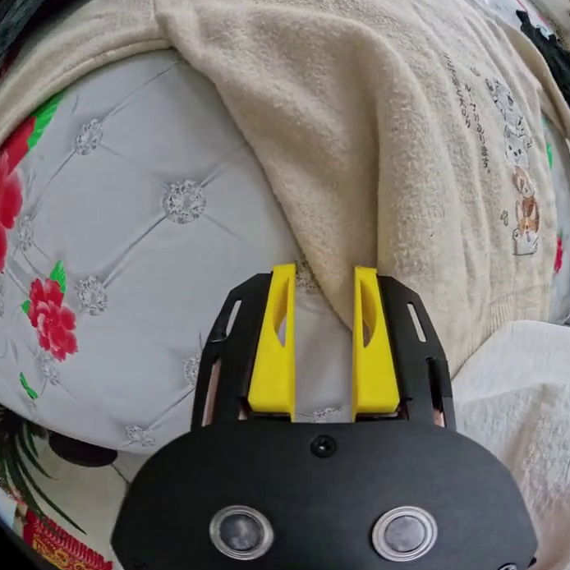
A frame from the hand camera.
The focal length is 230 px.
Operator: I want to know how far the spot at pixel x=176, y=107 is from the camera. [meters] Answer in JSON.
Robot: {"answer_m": 0.143}
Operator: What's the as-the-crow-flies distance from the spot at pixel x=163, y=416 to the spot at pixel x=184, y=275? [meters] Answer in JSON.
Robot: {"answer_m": 0.133}
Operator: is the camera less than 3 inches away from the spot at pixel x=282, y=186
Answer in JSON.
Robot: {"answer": false}
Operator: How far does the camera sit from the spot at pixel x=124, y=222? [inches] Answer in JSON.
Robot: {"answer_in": 6.2}
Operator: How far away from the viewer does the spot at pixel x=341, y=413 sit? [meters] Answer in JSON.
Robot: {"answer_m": 0.204}
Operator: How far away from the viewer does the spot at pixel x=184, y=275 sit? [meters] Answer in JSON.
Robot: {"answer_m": 0.169}
